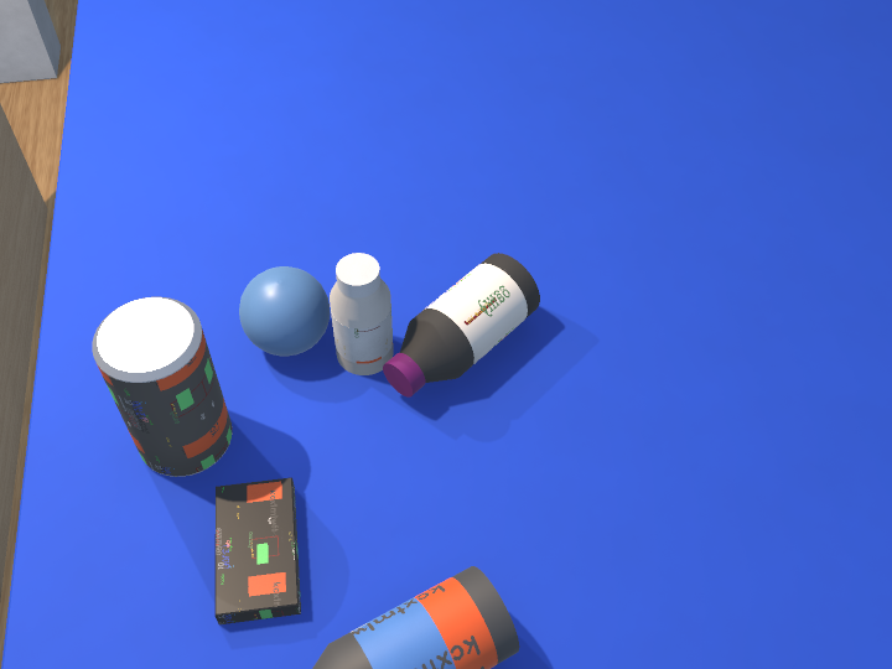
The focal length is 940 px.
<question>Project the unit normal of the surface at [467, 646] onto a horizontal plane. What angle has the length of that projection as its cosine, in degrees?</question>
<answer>51</answer>
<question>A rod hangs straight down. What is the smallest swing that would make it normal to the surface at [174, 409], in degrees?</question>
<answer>90</answer>
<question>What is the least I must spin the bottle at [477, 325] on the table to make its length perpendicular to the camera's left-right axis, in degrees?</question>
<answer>42</answer>
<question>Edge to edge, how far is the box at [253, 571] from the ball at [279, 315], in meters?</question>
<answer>0.099</answer>
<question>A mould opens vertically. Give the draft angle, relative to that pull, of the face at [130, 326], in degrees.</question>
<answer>90</answer>
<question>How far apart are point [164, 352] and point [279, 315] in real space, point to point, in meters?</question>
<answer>0.116</answer>
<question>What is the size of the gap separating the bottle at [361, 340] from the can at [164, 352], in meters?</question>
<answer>0.091</answer>
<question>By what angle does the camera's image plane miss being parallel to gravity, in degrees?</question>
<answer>52</answer>
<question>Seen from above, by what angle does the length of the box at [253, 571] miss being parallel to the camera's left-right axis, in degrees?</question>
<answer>82</answer>
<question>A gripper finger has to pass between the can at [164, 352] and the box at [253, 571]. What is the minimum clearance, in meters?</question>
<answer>0.023</answer>
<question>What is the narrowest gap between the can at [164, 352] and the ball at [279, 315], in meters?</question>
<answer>0.045</answer>
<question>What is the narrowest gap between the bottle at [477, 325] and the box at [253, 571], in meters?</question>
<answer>0.100</answer>
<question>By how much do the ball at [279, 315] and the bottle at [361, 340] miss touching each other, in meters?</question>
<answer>0.005</answer>
